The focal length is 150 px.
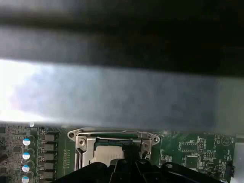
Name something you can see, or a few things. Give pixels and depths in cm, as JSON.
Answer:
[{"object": "cpu", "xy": [108, 154], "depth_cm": 16.4}]

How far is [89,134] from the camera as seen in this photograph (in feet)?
0.546

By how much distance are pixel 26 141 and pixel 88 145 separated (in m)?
0.065

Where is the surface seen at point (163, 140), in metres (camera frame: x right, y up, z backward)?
(0.049, -0.055, -0.174)

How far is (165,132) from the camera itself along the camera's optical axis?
6.83 inches

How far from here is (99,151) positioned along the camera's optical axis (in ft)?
0.537

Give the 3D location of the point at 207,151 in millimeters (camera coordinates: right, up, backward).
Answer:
(103, -69, -178)

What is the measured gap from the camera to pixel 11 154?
167 millimetres

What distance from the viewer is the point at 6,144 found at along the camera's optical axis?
0.543 ft

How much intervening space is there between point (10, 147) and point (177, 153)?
0.621ft

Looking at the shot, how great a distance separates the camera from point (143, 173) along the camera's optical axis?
93mm

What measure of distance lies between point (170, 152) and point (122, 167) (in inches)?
3.91

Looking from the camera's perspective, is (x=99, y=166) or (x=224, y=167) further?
(x=224, y=167)

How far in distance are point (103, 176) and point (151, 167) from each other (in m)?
0.032

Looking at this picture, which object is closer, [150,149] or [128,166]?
[128,166]

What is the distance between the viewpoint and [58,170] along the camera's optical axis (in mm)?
170

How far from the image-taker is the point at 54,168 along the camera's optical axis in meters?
0.169
